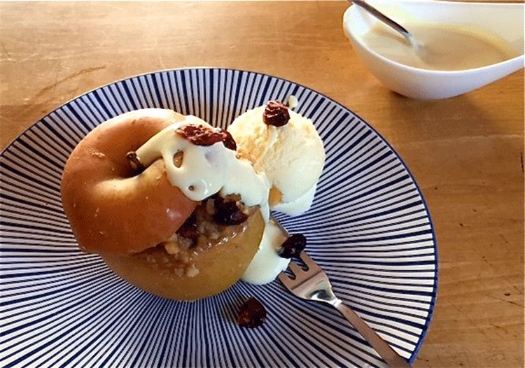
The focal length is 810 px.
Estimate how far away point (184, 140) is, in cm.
31.0
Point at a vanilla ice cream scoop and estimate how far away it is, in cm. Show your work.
Position in the image: (282, 153)
Opposite edges: (257, 108), (310, 205)
Size in the image = sqrt((310 - 257)^2 + (205 - 108)^2) = 111 px
Physical size ≈ 4.9 cm
Depth = focal length * physical size / size in the image = 810 * 4.9 / 111 = 35.8 cm
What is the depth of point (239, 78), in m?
0.408
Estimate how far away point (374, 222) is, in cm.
36.3
